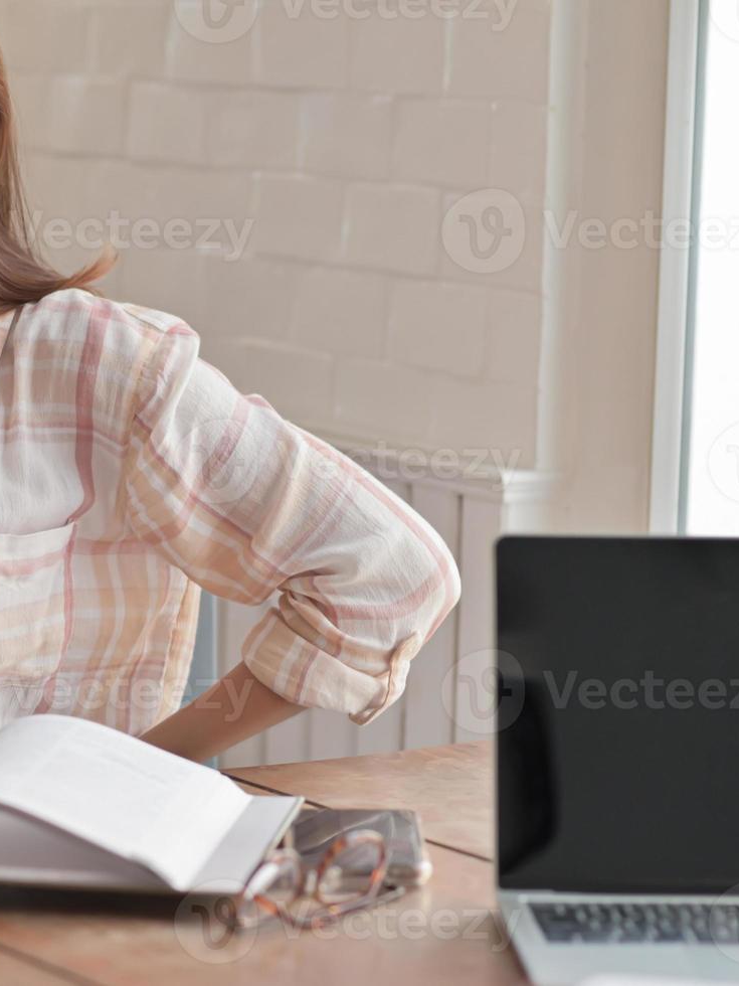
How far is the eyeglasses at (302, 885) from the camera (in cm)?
267.5
